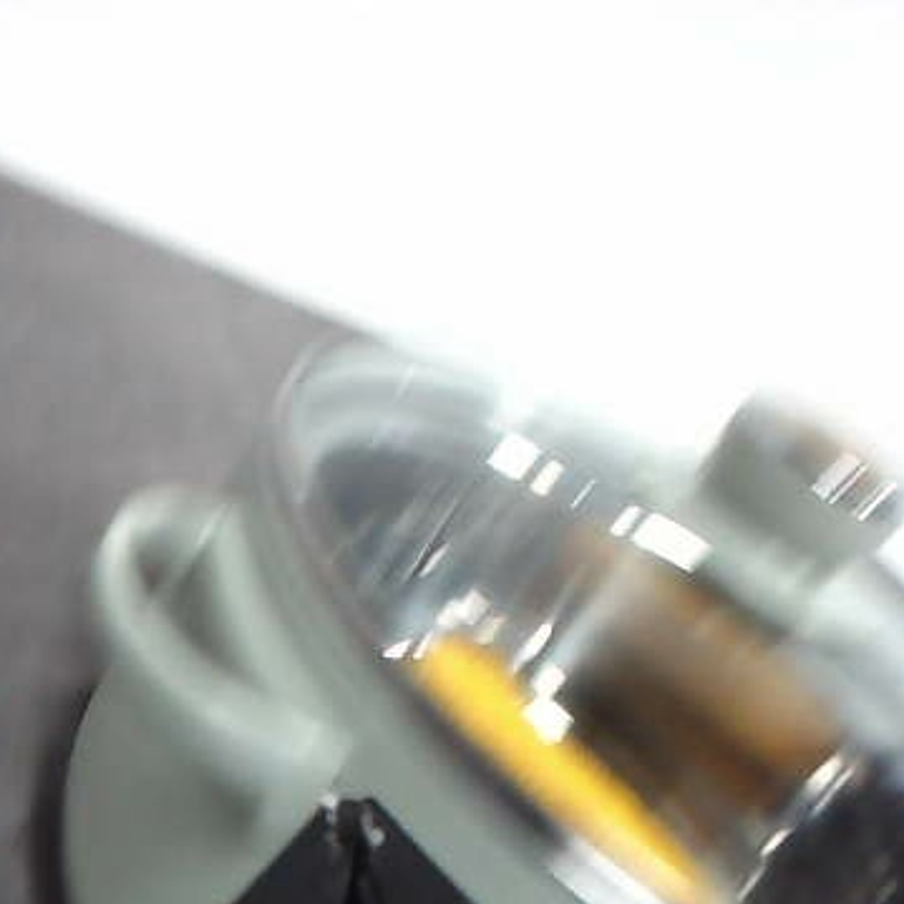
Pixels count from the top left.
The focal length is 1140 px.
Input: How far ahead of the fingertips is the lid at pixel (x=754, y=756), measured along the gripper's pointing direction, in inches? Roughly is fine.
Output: Roughly 8 in.
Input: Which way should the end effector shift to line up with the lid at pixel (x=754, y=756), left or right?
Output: It's right for the lid at pixel (x=754, y=756).
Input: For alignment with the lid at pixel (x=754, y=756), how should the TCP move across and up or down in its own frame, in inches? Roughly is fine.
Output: You'd move 5 in to the right and 4 in down.
